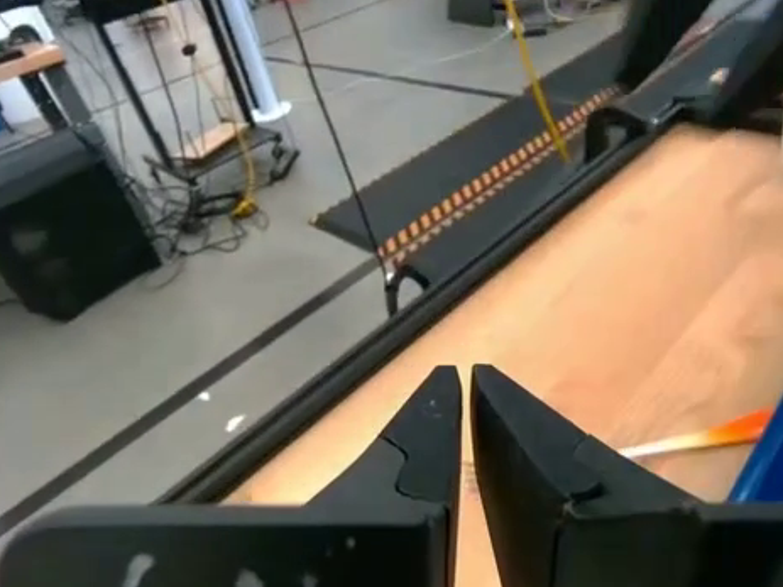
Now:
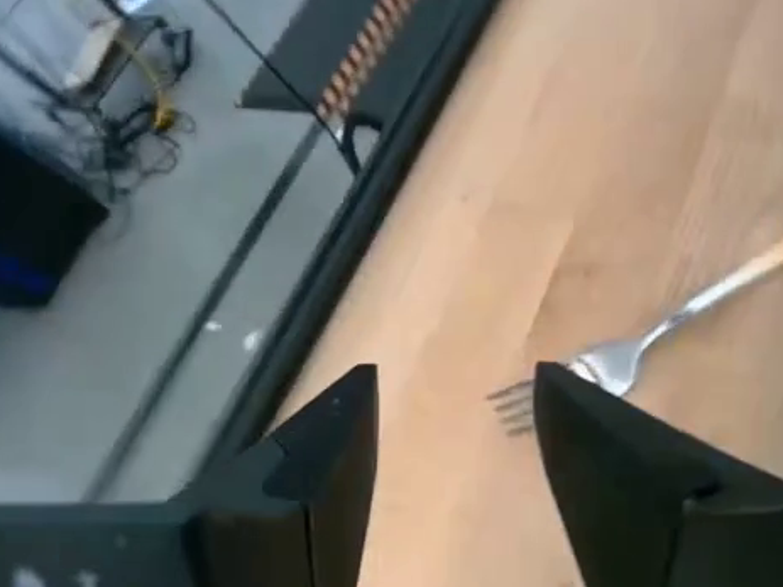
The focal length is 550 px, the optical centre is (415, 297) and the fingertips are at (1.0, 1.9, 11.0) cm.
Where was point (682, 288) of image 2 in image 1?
[621, 439]
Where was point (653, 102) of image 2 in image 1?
[638, 321]
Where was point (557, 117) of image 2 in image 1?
[570, 310]
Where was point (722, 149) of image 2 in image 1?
[673, 365]
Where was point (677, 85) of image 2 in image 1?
[657, 316]
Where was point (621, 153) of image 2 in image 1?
[607, 345]
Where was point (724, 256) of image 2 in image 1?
[653, 430]
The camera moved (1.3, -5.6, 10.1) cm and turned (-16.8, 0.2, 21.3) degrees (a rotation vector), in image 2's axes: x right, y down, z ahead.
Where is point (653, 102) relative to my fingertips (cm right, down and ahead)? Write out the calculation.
Match in image 1: (638, 321)
Lens distortion: small
Without the rotation = (638, 321) rotated by (16.8, -0.2, -21.3) degrees = (610, 72)
Disparity in x = 610 - 653 = -43 px
Pixels from centre = 610 - 415 = 195 px
Depth = (focal length * move right - pixels from centre * move ahead) / disparity = (550 * 1.3 - 195 * 10.1) / (-43) = (715 - 1969.5) / (-43) = -1254.5 / (-43) = 29.2 cm
Right of the camera ≈ 12.8 cm
Down from the camera ≈ -10.5 cm
Offset = (right, down, depth) - fingertips = (12.8, -10.5, 29.2) - (1.0, 1.9, 11.0) = (11.8, -12.4, 18.2) cm
Between the fingers? no
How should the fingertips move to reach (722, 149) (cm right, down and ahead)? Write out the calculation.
Match in image 1: (673, 365)
Lens distortion: small
Without the rotation = (673, 365) rotated by (16.8, -0.2, -21.3) degrees = (656, 104)
Disparity in x = 656 - 722 = -66 px
Pixels from centre = 656 - 415 = 241 px
Depth = (focal length * move right - pixels from centre * move ahead) / disparity = (550 * 1.3 - 241 * 10.1) / (-66) = (715 - 2434.1) / (-66) = -1719.1 / (-66) = 26.0 cm
Right of the camera ≈ 14.7 cm
Down from the camera ≈ -7.1 cm
Offset = (right, down, depth) - fingertips = (14.7, -7.1, 26.0) - (1.0, 1.9, 11.0) = (13.7, -9.0, 15.0) cm
Between the fingers? no
